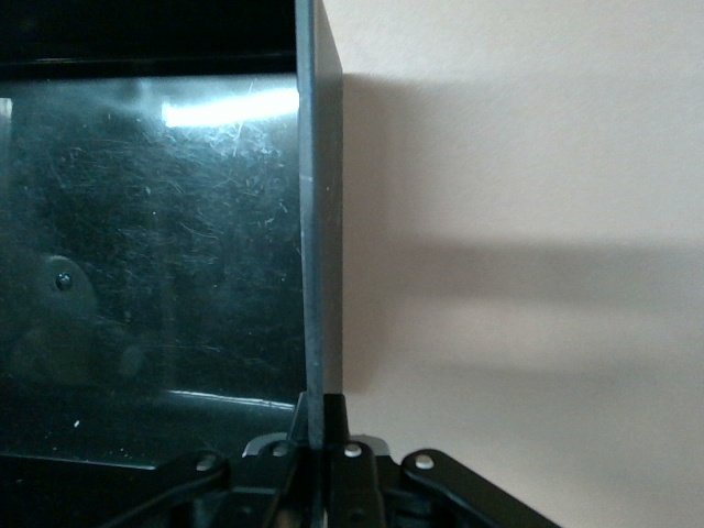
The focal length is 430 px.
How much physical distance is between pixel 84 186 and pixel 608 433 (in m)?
0.31

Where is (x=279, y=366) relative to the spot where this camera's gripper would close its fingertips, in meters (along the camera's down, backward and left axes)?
(-0.004, -0.070, 0.030)

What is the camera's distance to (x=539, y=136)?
20.5 centimetres

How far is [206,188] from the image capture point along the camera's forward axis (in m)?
0.22

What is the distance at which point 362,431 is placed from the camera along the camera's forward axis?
25.9cm

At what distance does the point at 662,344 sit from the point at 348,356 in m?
0.17

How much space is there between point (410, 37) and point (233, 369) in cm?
19.7

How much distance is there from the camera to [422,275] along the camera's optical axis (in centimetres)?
23.1

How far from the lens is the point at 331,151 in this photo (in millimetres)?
139

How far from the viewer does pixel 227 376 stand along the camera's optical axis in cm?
23.9

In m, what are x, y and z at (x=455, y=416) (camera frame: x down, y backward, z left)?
(0.087, -0.245, -0.058)

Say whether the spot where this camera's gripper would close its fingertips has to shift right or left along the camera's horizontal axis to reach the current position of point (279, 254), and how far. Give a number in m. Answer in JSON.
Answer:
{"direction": "left", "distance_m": 0.028}

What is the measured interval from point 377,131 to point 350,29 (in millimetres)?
52

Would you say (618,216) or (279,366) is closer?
(618,216)

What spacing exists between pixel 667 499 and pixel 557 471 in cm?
5.7

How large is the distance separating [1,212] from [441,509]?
0.26m

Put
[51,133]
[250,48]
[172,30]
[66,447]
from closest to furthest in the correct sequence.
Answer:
[172,30] → [250,48] → [51,133] → [66,447]

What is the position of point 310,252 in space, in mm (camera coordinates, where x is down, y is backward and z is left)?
(-3, -109, 11)

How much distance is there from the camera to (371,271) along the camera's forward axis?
0.24 m

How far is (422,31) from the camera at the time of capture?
0.21 metres

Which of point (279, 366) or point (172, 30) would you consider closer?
point (172, 30)

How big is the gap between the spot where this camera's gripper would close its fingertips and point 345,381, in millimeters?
91

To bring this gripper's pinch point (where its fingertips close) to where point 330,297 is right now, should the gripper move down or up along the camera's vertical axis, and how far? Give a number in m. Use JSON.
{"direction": "up", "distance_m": 0.049}

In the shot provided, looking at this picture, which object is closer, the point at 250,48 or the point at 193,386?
the point at 250,48

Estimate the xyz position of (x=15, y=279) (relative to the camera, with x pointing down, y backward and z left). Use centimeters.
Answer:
(0.8, -23.4, 18.8)

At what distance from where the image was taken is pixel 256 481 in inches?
3.97

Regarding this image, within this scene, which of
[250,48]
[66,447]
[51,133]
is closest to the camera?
[250,48]
